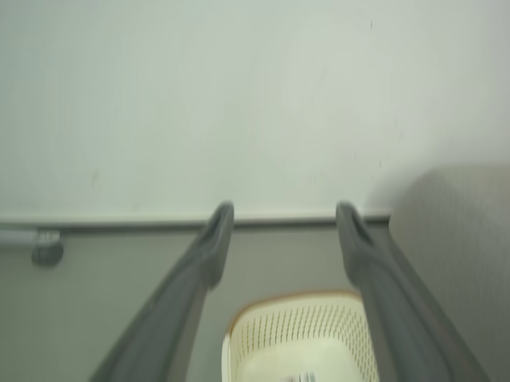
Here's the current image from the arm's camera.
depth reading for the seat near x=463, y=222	49.1 centimetres
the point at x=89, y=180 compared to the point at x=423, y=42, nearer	the point at x=423, y=42
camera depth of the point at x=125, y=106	59.8 centimetres
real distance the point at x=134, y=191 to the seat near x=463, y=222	80.2 centimetres
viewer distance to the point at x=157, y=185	72.0 centimetres
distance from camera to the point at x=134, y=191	72.4 centimetres
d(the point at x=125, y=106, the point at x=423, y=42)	69.9 centimetres
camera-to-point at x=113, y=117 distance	60.9 centimetres
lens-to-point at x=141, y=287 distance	66.2 centimetres
